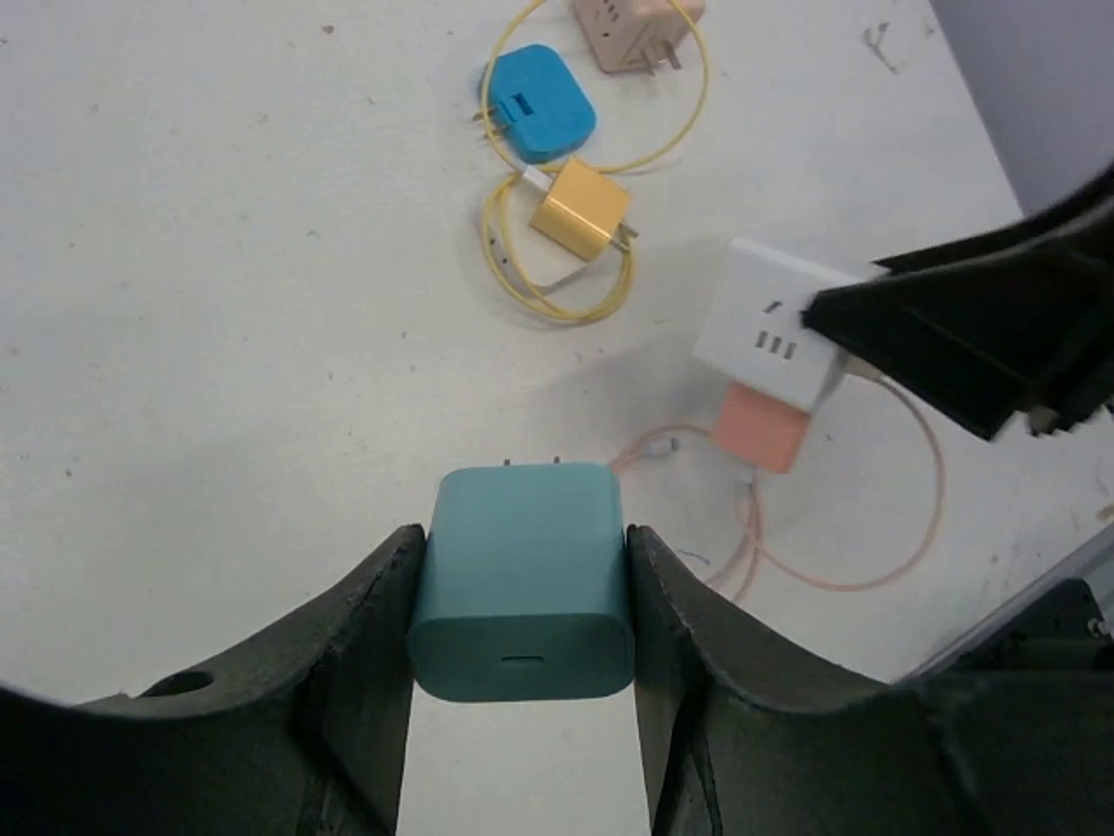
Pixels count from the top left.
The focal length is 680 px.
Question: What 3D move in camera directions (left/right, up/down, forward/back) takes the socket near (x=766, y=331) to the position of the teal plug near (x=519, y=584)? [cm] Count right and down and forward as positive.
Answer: [-9.2, 6.7, -15.9]

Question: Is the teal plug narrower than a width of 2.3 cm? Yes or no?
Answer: No

